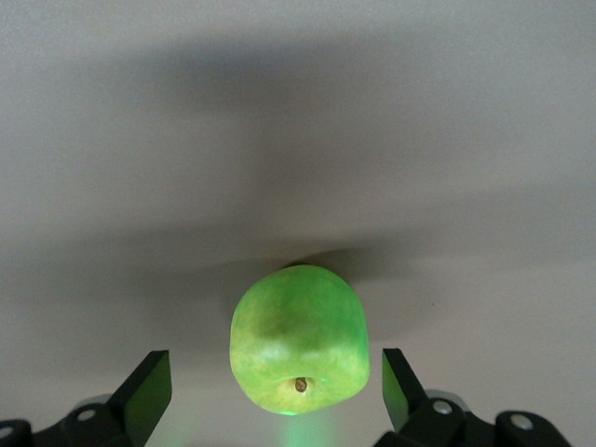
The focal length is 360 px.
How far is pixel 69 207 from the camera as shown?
0.215 m

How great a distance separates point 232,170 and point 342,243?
7.7cm

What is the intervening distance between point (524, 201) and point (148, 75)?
0.205m

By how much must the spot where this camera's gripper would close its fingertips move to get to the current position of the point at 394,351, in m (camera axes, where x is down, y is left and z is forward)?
(-0.010, -0.048, -0.022)

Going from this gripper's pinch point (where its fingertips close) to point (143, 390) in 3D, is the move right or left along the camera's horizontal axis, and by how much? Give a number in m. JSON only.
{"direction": "left", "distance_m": 0.043}

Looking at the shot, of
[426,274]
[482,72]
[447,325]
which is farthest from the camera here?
[447,325]

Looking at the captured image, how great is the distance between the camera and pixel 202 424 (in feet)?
1.130

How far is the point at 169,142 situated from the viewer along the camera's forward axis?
189 mm

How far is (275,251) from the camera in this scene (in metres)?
0.224

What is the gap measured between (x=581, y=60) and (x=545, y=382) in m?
0.240

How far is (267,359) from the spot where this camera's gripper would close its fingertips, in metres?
0.017

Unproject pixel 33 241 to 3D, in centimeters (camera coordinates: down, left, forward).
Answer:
(1.1, 17.3, 23.1)

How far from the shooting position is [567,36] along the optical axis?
5.96 inches

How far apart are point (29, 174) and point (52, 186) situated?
0.52 inches

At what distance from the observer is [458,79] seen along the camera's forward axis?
16.3cm

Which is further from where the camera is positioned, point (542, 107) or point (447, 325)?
point (447, 325)

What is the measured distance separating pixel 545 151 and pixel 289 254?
14.8 cm

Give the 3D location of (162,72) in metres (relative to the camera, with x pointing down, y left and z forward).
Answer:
(-0.072, 0.065, 0.169)

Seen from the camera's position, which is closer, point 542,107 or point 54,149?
point 542,107

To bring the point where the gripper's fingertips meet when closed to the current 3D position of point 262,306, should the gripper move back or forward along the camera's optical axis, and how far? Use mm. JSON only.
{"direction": "forward", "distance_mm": 27}

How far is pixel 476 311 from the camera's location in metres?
0.242

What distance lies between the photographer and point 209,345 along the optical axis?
0.912 ft

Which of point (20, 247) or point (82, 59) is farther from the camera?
point (20, 247)

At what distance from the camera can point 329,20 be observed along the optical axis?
0.504 ft

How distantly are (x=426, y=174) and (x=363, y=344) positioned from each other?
0.317ft

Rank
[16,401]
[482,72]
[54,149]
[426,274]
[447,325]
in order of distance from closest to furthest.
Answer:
[482,72] < [54,149] < [426,274] < [447,325] < [16,401]

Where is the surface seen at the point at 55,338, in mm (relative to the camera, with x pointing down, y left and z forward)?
(91, 196, 286)
